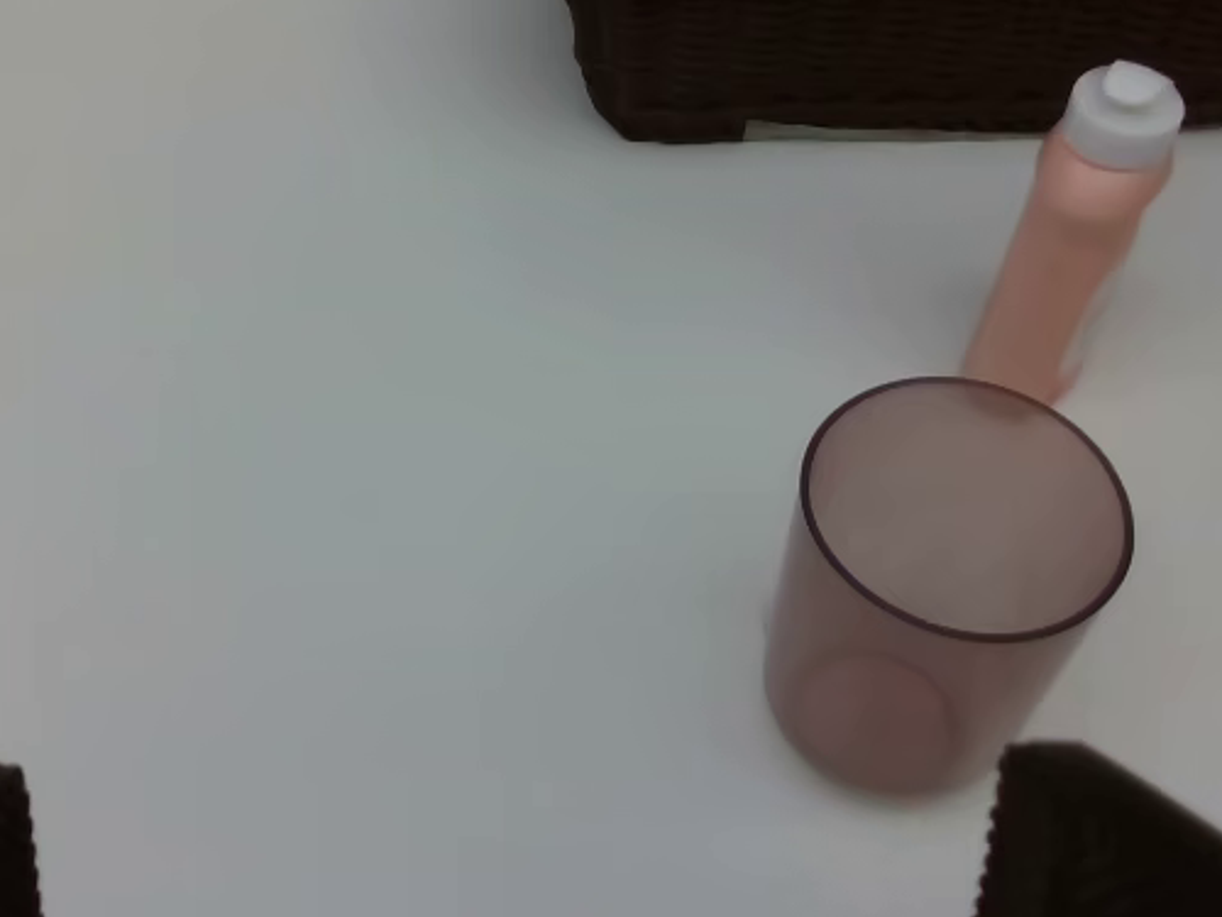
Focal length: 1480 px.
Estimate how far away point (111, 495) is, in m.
0.454
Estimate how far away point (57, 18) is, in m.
0.613
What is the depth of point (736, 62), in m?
0.513
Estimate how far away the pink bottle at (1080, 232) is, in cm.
39.9
